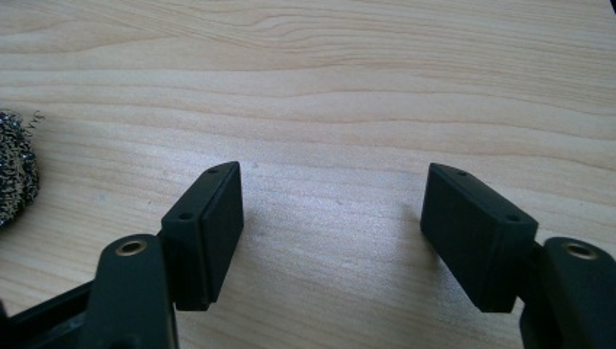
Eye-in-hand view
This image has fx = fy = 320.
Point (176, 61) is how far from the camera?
143 millimetres
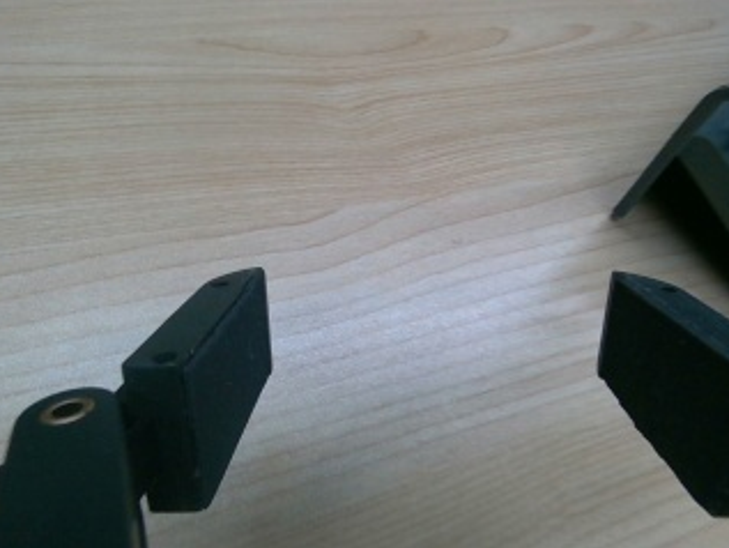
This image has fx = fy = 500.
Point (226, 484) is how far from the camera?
124 millimetres
